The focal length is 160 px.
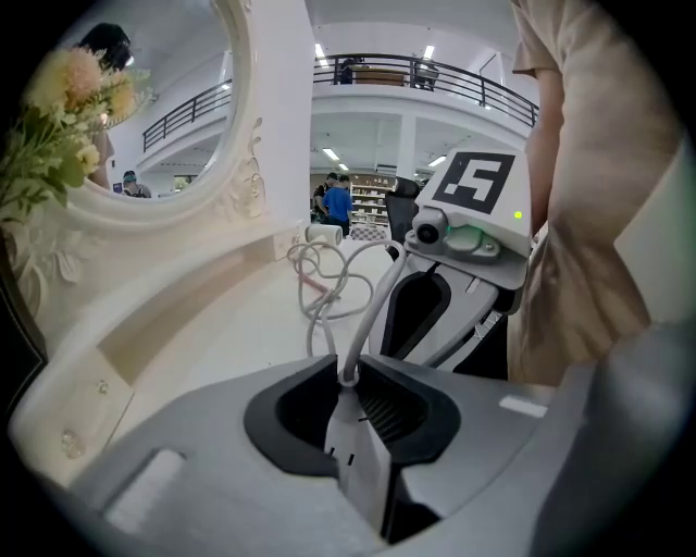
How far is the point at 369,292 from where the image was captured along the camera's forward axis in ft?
1.013

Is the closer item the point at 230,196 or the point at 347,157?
the point at 230,196

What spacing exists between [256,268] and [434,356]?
1.347 feet

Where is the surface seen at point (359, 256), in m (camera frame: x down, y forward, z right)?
(-0.058, 0.492, 0.032)

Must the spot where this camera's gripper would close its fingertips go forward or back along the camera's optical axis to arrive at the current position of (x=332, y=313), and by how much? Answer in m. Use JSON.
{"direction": "forward", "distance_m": 0.131}

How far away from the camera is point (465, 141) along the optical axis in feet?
7.596

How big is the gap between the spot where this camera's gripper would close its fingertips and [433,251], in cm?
9.8

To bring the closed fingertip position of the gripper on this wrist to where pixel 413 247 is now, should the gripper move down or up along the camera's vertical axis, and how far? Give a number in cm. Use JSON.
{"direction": "up", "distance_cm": 8.0}

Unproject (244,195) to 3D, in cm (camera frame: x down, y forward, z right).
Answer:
(-22.3, 38.5, -29.1)

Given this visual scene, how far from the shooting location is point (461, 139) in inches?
91.98

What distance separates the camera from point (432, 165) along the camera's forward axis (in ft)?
11.517

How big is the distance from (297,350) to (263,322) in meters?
0.076

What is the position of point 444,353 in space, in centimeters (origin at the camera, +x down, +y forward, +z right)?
(5.0, 9.0, 6.1)

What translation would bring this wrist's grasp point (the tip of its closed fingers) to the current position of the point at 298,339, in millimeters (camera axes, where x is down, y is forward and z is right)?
(30, 89, -73)

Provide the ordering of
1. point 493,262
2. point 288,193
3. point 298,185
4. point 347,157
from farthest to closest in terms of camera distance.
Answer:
point 347,157, point 298,185, point 288,193, point 493,262

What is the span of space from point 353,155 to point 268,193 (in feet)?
15.331

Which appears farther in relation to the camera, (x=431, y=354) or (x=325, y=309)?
(x=325, y=309)

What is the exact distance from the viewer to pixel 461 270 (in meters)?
0.107

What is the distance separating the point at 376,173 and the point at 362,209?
1.279 metres

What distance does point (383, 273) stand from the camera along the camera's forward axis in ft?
1.280

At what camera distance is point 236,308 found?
0.789 feet

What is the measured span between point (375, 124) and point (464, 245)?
3933mm

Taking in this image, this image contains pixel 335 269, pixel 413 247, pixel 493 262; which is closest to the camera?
pixel 493 262

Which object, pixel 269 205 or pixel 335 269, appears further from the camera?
pixel 269 205

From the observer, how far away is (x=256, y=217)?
0.450 m

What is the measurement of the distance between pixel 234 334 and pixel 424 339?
9.06 inches

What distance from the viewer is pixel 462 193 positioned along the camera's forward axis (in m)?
0.097
